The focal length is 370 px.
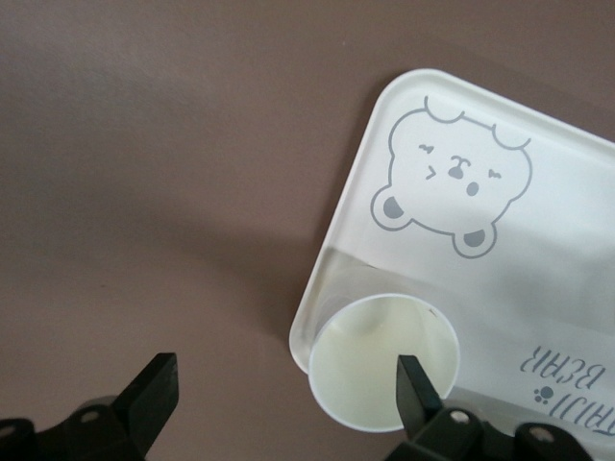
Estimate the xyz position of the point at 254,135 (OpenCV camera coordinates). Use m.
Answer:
(-0.037, -0.064, 0.242)

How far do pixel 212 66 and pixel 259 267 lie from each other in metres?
0.13

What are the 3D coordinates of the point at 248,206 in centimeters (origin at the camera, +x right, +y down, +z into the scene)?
(-4.2, -1.9, 25.1)

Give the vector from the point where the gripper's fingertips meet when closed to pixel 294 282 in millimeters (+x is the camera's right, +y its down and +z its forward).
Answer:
(-1, -28, 99)

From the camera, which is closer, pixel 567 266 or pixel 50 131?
pixel 50 131

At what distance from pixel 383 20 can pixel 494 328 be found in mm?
228

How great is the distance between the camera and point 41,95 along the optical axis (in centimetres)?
23.1

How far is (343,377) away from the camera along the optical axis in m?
0.22

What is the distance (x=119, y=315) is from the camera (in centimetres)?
26.2

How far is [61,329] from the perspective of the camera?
263mm

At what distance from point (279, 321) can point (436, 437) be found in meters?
0.18

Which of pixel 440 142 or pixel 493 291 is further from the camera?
pixel 493 291

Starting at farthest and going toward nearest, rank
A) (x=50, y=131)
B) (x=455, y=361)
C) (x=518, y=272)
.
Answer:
(x=518, y=272), (x=50, y=131), (x=455, y=361)

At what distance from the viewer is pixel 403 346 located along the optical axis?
0.25m

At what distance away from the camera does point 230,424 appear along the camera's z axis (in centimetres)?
28.4

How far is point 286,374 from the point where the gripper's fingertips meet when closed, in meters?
0.12

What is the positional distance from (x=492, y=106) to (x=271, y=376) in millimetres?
242

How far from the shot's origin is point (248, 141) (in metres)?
0.24

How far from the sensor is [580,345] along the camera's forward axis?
0.925 ft

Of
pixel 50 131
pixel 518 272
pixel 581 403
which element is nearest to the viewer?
pixel 50 131

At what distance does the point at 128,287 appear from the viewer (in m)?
0.26

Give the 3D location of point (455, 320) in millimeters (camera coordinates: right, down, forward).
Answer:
(106, 63, 273)

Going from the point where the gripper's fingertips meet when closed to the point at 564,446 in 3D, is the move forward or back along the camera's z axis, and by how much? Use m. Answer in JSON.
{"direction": "back", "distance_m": 0.073}

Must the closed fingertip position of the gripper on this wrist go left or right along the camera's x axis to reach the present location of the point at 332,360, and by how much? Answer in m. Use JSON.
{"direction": "right", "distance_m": 0.024}

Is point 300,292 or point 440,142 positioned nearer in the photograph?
point 440,142

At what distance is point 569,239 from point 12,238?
38.6 centimetres

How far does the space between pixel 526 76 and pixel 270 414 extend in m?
0.30
